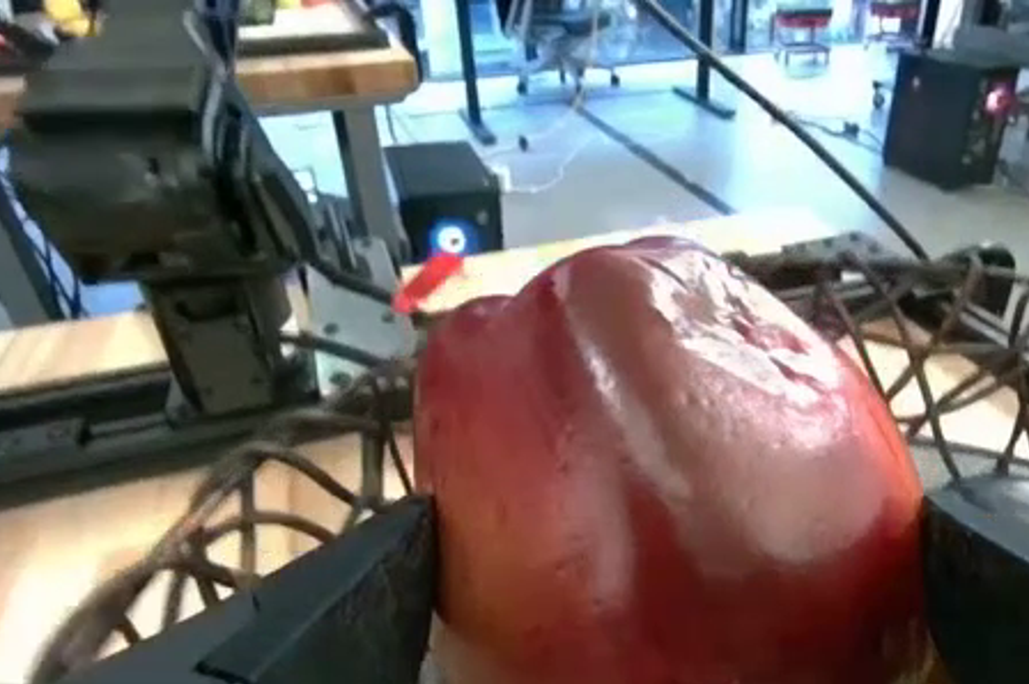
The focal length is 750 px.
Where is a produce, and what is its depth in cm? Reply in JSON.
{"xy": [667, 469], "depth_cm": 8.6}
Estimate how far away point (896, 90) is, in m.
3.03
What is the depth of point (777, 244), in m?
0.51
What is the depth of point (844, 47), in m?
4.33
